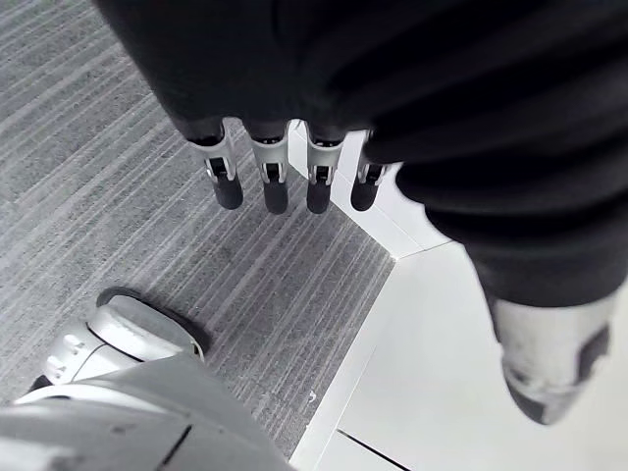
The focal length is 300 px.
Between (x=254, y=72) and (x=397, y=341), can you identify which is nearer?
(x=254, y=72)

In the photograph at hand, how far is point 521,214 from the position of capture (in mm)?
67

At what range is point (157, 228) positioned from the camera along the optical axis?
1.783 ft

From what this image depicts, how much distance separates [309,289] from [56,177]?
0.49m

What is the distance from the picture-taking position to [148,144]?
572mm

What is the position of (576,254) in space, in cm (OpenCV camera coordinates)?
(5.9, 0.3, 6.8)

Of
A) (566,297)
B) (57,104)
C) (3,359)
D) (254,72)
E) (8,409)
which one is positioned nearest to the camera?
(254,72)

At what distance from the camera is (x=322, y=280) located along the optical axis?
0.66 m

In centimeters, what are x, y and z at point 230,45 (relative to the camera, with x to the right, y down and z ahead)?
(-1.8, -4.0, 6.1)

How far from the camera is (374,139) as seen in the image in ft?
0.26

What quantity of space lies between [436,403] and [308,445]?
278 millimetres

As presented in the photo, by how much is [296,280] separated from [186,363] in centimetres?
40.0

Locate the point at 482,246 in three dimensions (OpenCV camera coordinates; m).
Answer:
(0.042, 0.001, 0.077)

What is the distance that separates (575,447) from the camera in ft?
0.78

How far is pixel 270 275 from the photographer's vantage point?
610 mm

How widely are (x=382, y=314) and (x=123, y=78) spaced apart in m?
0.70

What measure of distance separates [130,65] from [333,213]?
51.0 cm

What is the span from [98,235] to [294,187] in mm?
381

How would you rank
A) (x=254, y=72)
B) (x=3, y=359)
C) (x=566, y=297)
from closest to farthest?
(x=254, y=72) → (x=566, y=297) → (x=3, y=359)

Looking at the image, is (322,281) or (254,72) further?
(322,281)

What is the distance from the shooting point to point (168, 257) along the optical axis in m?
0.54

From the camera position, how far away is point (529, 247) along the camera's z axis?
0.230 ft
